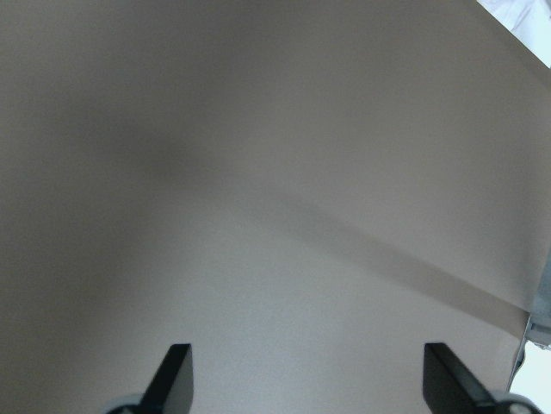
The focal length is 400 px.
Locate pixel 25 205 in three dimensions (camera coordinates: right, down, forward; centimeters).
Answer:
(-17.4, 0.0, 27.6)

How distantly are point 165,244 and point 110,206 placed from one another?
0.161ft

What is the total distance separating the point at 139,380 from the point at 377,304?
212 mm

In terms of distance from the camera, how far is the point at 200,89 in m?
0.339

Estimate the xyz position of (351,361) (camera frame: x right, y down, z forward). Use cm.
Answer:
(6.6, 13.8, 35.1)

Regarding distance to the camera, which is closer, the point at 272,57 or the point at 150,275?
the point at 150,275

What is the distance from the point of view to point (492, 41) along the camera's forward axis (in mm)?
480

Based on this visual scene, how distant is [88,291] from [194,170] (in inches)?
4.69

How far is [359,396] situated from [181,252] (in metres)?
0.201

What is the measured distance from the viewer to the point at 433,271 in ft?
1.304

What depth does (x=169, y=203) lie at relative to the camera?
12.32 inches

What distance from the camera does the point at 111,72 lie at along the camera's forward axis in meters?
0.315

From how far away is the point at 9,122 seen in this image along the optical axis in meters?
0.282

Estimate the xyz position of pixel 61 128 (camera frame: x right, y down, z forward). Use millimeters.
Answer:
(-159, -57, 294)

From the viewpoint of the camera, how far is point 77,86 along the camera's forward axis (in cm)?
30.4

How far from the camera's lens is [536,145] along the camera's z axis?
485 millimetres

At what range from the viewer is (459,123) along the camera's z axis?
17.41 inches

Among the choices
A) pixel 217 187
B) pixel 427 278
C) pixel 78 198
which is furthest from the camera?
pixel 427 278

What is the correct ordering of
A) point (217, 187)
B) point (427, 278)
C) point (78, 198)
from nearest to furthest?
point (78, 198) < point (217, 187) < point (427, 278)

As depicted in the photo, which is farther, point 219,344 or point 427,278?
point 427,278

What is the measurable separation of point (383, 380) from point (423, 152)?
9.01 inches

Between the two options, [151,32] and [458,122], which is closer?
[151,32]

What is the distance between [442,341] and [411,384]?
5.3 cm
